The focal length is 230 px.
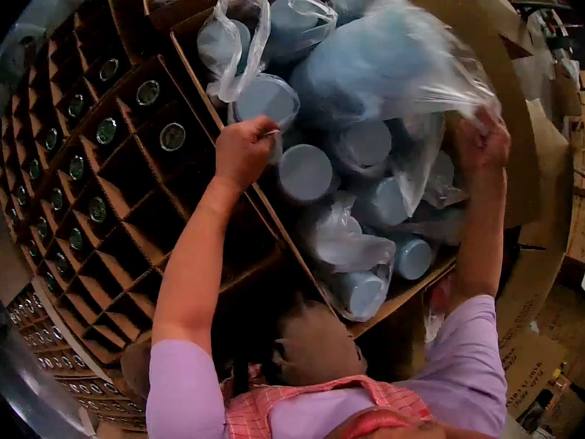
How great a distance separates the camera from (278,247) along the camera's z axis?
39.4 centimetres

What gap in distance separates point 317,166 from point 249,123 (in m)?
0.130

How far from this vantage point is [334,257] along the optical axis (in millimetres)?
378

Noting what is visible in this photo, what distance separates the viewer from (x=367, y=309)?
1.354ft

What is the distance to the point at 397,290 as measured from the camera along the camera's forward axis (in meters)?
0.442

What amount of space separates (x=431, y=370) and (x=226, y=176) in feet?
1.195

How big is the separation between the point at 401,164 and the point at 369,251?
0.173m

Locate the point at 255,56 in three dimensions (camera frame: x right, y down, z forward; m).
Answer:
(-0.051, -0.223, 0.248)

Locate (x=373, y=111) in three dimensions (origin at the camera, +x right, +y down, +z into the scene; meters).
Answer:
(0.113, -0.152, 0.279)

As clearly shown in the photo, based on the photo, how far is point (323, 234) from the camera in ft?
1.212

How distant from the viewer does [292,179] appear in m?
0.350

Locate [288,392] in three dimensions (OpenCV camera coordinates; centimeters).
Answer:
(-0.6, 20.0, 20.6)

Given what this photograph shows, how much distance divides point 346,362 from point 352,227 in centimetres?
21.5

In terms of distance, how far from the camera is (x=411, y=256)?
0.431m

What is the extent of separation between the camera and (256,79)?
304mm

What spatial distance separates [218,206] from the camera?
26.8cm
